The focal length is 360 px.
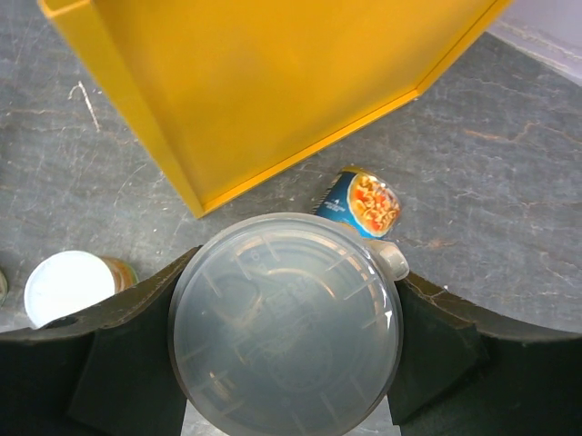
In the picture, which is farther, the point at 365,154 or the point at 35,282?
the point at 365,154

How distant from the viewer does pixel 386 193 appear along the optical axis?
37.0 cm

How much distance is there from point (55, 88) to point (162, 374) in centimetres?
45.6

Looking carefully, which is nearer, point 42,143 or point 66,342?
point 66,342

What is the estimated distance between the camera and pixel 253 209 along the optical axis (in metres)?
0.43

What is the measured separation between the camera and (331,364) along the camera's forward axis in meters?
0.10

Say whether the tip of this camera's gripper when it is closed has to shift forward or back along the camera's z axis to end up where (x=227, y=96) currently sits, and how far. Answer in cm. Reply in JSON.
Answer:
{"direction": "forward", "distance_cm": 4.6}

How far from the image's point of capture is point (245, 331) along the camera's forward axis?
0.10 meters

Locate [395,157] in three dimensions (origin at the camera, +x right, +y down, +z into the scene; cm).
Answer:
(13.8, -8.1, 46.9)

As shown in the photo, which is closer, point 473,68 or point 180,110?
point 180,110

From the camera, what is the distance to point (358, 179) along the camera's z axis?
372mm

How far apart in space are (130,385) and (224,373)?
0.03m

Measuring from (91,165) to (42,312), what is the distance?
0.18 meters

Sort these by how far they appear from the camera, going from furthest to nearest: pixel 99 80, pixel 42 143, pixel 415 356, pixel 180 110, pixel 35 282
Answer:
pixel 42 143, pixel 35 282, pixel 180 110, pixel 99 80, pixel 415 356

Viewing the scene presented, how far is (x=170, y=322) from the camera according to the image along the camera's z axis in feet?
0.34

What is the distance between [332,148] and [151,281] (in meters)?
0.38

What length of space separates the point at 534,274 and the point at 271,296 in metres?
0.50

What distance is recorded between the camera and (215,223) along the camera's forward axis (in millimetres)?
422

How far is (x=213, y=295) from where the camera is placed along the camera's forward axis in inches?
3.99

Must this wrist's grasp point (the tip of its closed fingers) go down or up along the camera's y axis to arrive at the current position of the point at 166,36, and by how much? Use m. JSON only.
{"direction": "up", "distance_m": 0.083}

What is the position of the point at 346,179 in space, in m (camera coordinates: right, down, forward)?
(0.059, -0.042, 0.377)

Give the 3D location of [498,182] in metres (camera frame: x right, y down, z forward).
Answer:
(0.286, -0.051, 0.485)

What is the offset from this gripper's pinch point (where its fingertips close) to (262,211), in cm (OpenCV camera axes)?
(-3.3, -2.6, 28.3)

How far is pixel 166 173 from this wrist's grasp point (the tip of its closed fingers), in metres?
0.13

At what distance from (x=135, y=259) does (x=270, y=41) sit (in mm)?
316

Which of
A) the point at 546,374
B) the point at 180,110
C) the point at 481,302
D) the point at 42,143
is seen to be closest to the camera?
the point at 546,374

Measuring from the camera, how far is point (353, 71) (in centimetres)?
27.5
